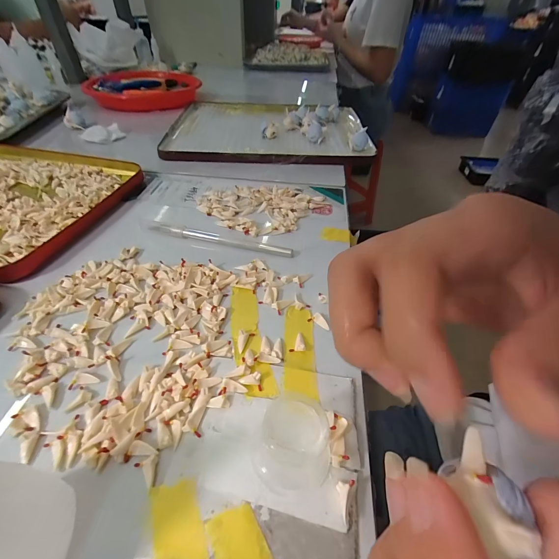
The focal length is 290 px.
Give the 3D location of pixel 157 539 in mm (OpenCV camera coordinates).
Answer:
(-51, 109, 122)

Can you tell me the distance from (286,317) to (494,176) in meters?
2.121

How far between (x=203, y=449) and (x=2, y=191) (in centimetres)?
35.8

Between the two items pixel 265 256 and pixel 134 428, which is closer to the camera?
pixel 134 428

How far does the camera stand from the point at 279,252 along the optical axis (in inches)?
10.20

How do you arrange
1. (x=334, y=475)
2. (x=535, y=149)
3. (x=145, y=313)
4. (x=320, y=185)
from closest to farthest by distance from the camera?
(x=334, y=475)
(x=145, y=313)
(x=320, y=185)
(x=535, y=149)

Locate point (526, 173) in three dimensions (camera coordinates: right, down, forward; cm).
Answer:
(130.3, -55.8, 152.9)

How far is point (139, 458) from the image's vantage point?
5.69 inches

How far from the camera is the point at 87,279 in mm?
224

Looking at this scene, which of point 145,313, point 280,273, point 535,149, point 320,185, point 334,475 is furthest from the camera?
point 535,149

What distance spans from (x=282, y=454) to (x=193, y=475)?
0.142 feet

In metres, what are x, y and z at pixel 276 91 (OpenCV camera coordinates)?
(-0.010, -0.582, 0.899)

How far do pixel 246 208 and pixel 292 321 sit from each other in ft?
0.503

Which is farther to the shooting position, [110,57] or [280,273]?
[110,57]

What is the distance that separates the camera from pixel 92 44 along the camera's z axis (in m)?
0.629

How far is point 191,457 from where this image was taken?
14.4cm

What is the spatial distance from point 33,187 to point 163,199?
0.151 metres

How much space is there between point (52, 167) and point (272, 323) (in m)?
0.356

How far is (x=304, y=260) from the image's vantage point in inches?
10.14

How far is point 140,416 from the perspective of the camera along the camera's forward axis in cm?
15.7

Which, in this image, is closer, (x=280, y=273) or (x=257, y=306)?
(x=257, y=306)

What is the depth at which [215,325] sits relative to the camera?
0.201 m

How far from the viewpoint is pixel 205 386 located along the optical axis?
0.167 m
